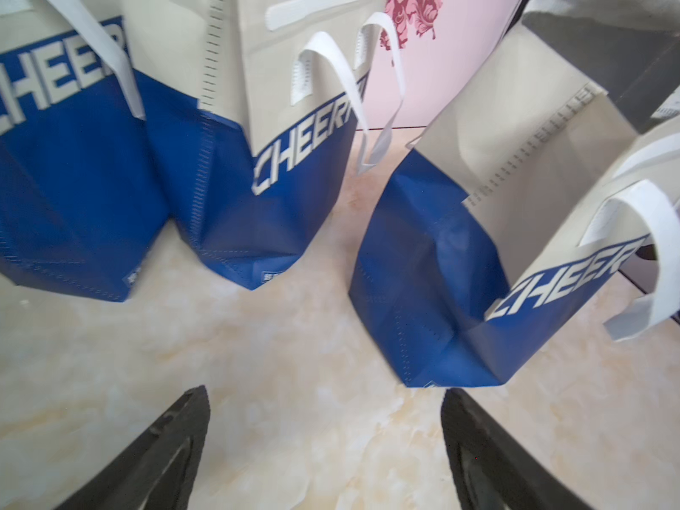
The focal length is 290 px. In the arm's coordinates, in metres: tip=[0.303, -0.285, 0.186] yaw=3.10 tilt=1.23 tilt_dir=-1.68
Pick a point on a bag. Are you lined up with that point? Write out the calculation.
Bag: at (36, 183)
Where the gripper would land, going straight down: (277, 476)
Gap right in the image ≈ -0.176 m
Gap up in the image ≈ 0.121 m
Image right, in the arm's axes = (cos(yaw), sin(yaw)) = (cos(3.10), sin(3.10)) = (-0.999, 0.042)
Image up, in the arm's axes = (-sin(yaw), cos(yaw)) = (-0.042, -0.999)
Move = gap right × image right + gap up × image up = -0.176 × (-0.999, 0.042) + 0.121 × (-0.042, -0.999) = (0.171, -0.128) m
Goal = tip + move = (0.303, -0.285) + (0.171, -0.128) = (0.474, -0.413) m
Length of the move = √(0.171² + (-0.128)²) = 0.214 m
Lined up (within 0.02 m)? 0.214 ≥ 0.02, so no
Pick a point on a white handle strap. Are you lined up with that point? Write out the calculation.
White handle strap: at (101, 41)
Where the gripper would land, going straight down: (277, 476)
Gap right in the image ≈ -0.153 m
Gap up in the image ≈ 0.193 m
Image right, in the arm's axes = (cos(yaw), sin(yaw)) = (cos(3.10), sin(3.10)) = (-0.999, 0.042)
Image up, in the arm's axes = (-sin(yaw), cos(yaw)) = (-0.042, -0.999)
Move = gap right × image right + gap up × image up = -0.153 × (-0.999, 0.042) + 0.193 × (-0.042, -0.999) = (0.145, -0.199) m
Goal = tip + move = (0.303, -0.285) + (0.145, -0.199) = (0.448, -0.484) m
Length of the move = √(0.145² + (-0.199)²) = 0.246 m
Lined up (within 0.02 m)? 0.246 ≥ 0.02, so no
